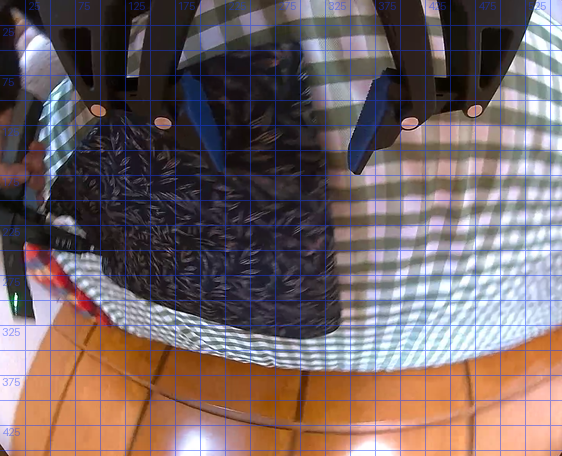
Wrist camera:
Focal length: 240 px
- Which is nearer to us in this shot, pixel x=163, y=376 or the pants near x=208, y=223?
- The pants near x=208, y=223.
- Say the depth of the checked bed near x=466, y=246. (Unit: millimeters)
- 172 millimeters.
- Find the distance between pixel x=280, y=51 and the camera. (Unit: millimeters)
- 78 millimeters.
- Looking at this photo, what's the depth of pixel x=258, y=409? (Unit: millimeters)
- 389 millimeters.
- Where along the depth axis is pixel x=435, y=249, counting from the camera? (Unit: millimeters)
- 180 millimeters.
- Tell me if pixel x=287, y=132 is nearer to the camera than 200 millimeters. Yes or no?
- Yes.
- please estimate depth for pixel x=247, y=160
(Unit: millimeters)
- 111 millimeters.
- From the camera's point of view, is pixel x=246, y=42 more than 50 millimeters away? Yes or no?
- Yes.
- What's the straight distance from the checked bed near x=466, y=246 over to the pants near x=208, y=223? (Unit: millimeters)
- 222 millimeters.
